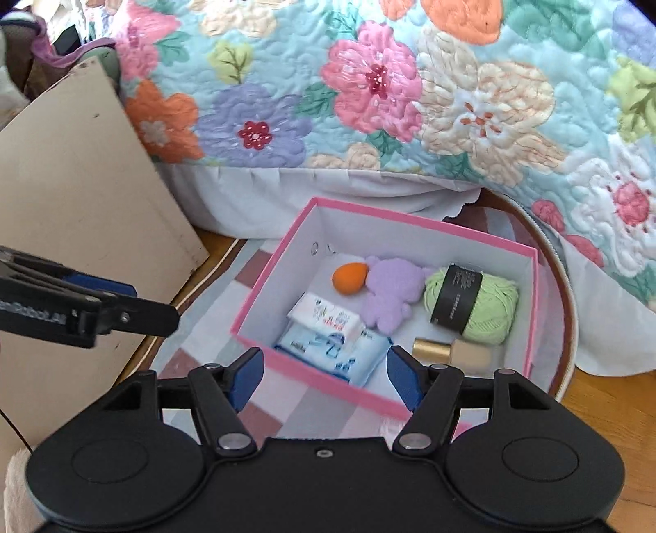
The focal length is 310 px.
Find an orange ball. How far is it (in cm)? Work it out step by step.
Pixel: (349, 278)
Edges: (332, 279), (365, 279)
Size in pixels = 365 - 332 = 33 px
True size: about 4.4 cm
Depth = focal length * true size / size in pixels = 310 * 4.4 / 33 = 41.3 cm
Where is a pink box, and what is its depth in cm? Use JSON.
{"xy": [331, 232], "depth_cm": 42.1}
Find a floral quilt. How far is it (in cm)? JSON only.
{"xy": [531, 101], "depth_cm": 16.4}
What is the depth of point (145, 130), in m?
0.36
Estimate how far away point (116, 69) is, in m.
0.30
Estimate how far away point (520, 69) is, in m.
0.15
